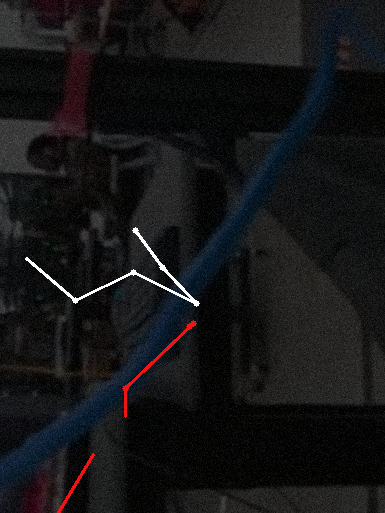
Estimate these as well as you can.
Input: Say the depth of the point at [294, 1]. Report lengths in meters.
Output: 2.93 m.
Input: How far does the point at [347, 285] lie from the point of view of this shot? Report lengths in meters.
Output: 0.07 m.
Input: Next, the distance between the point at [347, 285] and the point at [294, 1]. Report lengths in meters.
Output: 3.11 m.
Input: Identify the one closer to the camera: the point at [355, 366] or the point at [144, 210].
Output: The point at [144, 210].
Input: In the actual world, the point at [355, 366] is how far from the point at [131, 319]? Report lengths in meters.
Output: 1.58 m.
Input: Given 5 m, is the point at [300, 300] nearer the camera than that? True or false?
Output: True.
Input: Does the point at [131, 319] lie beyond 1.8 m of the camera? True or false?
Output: False.
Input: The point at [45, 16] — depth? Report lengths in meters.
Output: 4.85 m.
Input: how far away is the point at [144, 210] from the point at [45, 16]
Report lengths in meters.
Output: 4.23 m.
